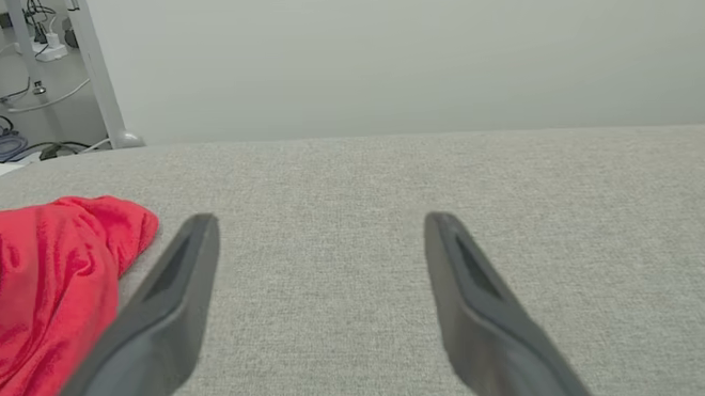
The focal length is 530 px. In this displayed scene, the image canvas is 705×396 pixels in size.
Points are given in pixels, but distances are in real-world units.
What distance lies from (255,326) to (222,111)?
1.588ft

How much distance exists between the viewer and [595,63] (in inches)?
26.27

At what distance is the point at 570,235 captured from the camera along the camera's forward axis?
0.34m

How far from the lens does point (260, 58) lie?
66.0 cm

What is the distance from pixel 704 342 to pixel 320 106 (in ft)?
1.71

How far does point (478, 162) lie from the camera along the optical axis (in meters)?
0.42

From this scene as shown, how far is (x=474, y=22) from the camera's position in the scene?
635 mm

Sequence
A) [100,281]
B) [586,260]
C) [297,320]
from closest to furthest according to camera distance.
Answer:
[100,281] < [297,320] < [586,260]

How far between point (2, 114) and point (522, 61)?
1.38 meters

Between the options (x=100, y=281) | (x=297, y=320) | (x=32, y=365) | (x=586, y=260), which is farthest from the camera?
(x=586, y=260)

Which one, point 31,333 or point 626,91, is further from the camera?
point 626,91

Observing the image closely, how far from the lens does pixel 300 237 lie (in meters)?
0.34

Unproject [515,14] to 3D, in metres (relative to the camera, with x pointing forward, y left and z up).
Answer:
(0.630, -0.190, 0.216)

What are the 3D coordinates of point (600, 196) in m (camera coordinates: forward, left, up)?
(0.368, -0.167, 0.001)

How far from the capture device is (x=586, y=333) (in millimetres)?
274

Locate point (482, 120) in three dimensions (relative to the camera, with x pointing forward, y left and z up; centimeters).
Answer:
(71.2, -17.1, 10.4)

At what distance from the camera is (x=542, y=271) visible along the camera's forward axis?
30.8cm

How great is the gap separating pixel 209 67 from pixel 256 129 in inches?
4.22

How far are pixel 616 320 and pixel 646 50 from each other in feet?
1.64

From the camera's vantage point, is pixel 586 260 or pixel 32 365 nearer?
pixel 32 365

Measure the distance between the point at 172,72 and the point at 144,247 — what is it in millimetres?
409

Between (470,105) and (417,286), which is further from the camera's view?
(470,105)

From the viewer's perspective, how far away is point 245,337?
27.3cm
